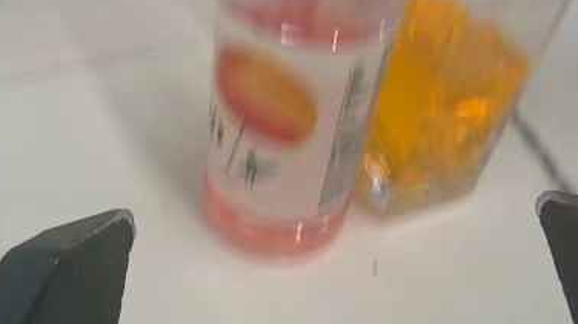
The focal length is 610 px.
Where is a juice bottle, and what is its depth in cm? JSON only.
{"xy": [291, 89], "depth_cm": 19.1}
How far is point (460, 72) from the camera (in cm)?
21.9
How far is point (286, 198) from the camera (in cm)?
22.3
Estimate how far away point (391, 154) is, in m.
0.250
